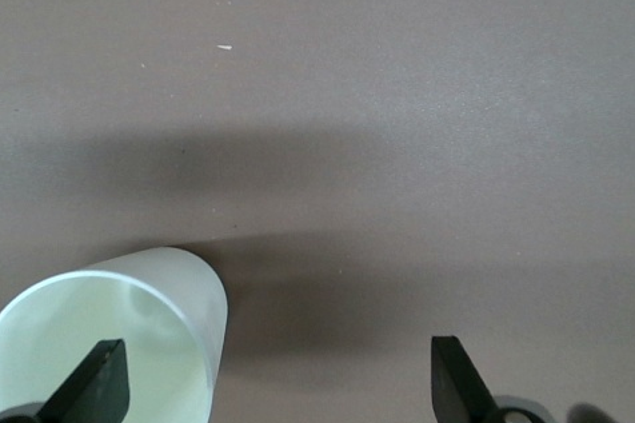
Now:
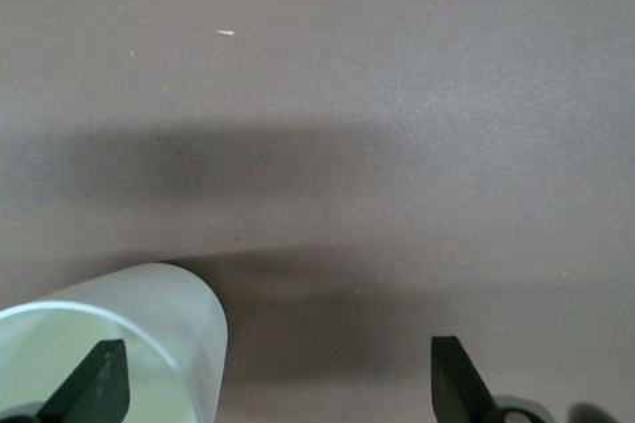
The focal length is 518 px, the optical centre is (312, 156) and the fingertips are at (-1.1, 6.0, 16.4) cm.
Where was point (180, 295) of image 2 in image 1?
[188, 272]
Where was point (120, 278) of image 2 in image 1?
[135, 259]
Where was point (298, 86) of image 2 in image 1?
[287, 93]
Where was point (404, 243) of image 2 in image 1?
[380, 228]
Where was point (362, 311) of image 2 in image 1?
[344, 288]
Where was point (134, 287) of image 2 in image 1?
[149, 264]
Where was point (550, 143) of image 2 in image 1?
[504, 141]
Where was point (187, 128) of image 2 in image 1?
[191, 130]
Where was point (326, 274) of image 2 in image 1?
[313, 255]
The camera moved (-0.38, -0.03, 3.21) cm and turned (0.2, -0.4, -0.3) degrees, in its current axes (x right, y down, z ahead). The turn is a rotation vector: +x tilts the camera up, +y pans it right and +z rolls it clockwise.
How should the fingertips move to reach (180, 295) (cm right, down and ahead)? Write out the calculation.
Match in image 1: (188, 272)
Lens distortion: small
Corrected for the turn = (188, 272) rotated by (-0.2, 0.4, 0.3) degrees = (191, 273)
Disparity in y = 273 - 295 = -22 px
Pixels from centre = 273 - 156 = 117 px
Depth = (focal length · move down - pixels from centre · move ahead) / disparity = (518 · (-0.03) - 117 · 3.21) / (-22) = (-15.54 - 375.57) / (-22) = -391.11 / (-22) = 17.8 cm
Right of the camera = (x - centre x) · depth / focal length = (180 - 312) · 17.8 / 518 = -4.5 cm
Down from the camera = (y - centre y) · depth / focal length = (295 - 156) · 17.8 / 518 = 4.8 cm
From the fingertips = (right, down, depth) - fingertips = (-4.5, 4.8, 17.8) - (-1.1, 6.0, 16.4) = (-3.4, -1.2, 1.4) cm
If I closed now, would that point be between the fingertips? no
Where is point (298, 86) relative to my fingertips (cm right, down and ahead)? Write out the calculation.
Match in image 1: (287, 93)
Lens distortion: small
Corrected for the turn = (287, 93) rotated by (-0.2, 0.4, 0.3) degrees = (291, 95)
Disparity in y = 95 - 86 = 9 px, too small to triangulate
Depth by eye ≈ 20.4 cm
Right of the camera = (x - centre x) · depth / focal length = (298 - 312) · 20.4 / 518 = -0.6 cm
Down from the camera = (y - centre y) · depth / focal length = (86 - 156) · 20.4 / 518 = -2.8 cm
From the fingertips = (right, down, depth) - fingertips = (-0.6, -2.8, 20.4) - (-1.1, 6.0, 16.4) = (0.5, -8.8, 4.0) cm
If I closed now, would that point be between the fingertips? no
